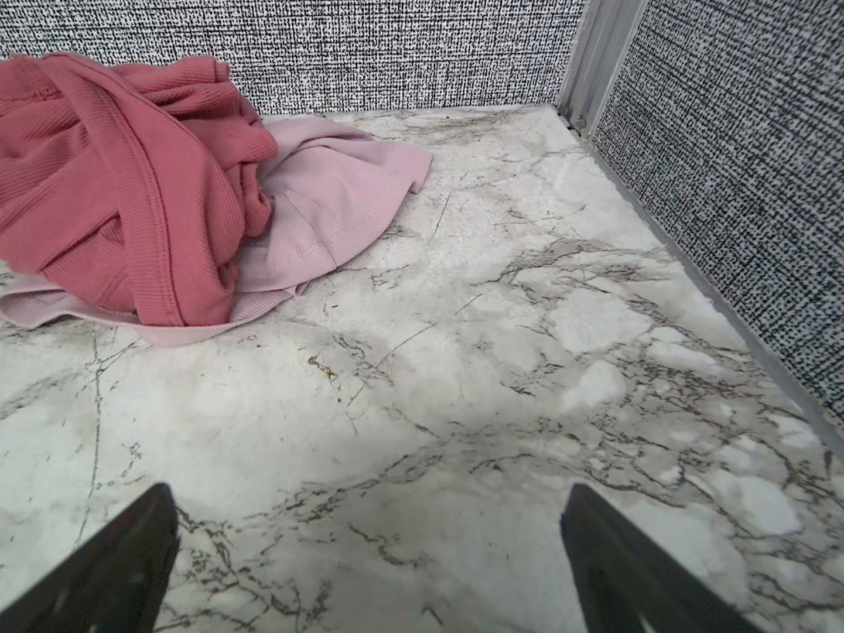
Query: How far do I shift left or right to line up with the cloth at pixel column 106, row 191? Answer in cm. Return JSON. Use signs: + is right.
Result: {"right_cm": -13}
Query: From the wrist camera's point of view, how high or low is the cloth at pixel column 106, row 191 relative to the gripper's aim? Answer in cm. Return JSON. Positive means down.
Result: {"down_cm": -4}
Query: How far is the cloth at pixel column 106, row 191 in front of your fingers, counting only the direction they point? Answer in cm. Return JSON.
Result: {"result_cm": 13}
